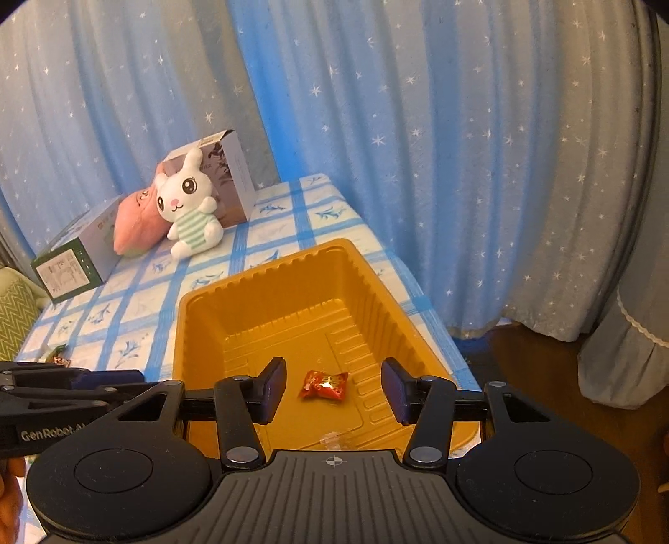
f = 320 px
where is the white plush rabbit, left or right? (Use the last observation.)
left
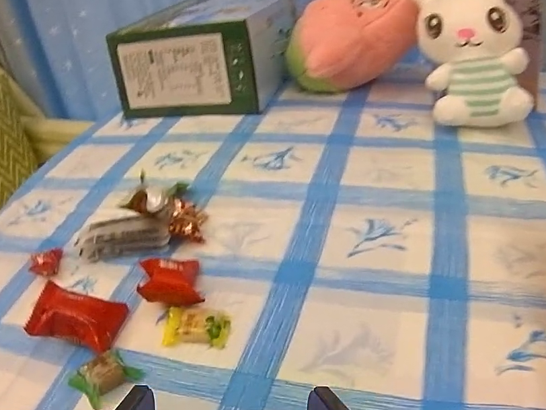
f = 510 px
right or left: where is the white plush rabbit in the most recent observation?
right
